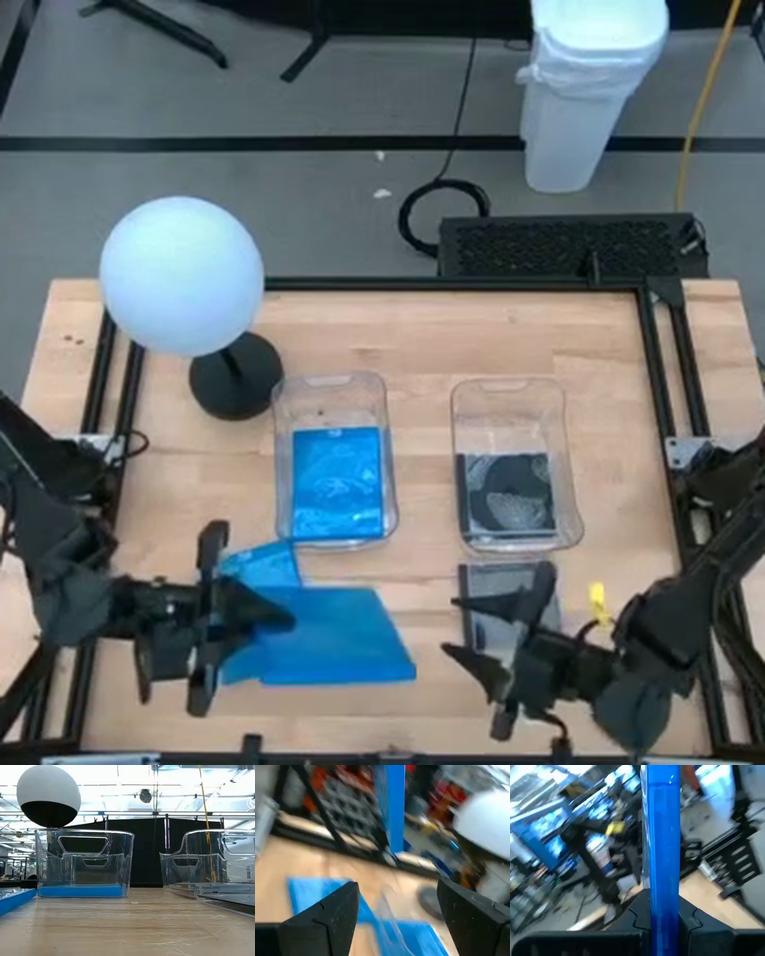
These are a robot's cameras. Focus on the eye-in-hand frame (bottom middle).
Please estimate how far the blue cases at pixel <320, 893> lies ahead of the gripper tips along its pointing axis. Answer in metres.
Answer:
About 0.263 metres, forward only.
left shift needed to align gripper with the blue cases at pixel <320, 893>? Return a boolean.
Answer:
true
